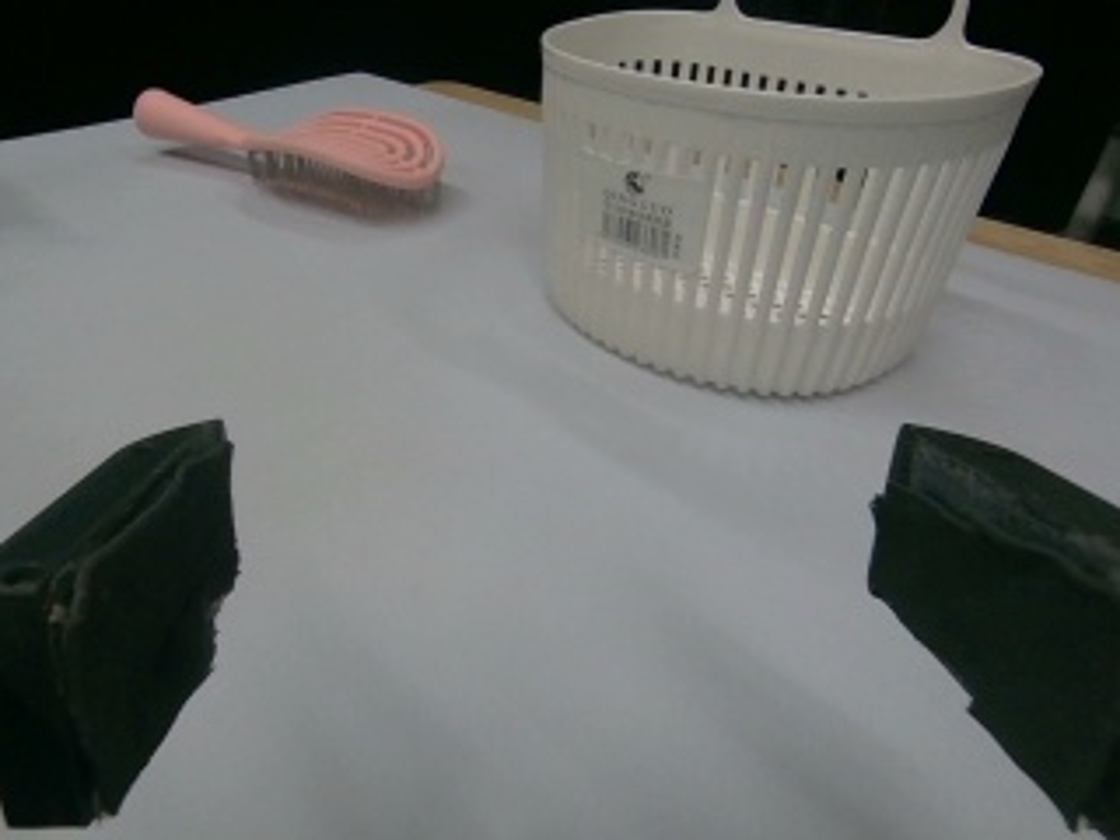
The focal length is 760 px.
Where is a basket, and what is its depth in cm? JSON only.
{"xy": [771, 152], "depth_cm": 21.4}
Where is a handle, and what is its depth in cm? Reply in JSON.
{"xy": [169, 117], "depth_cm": 47.0}
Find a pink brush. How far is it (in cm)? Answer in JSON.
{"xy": [358, 159], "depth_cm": 38.5}
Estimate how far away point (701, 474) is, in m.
0.23
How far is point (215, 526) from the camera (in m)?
0.09
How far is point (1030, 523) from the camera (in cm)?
6.8
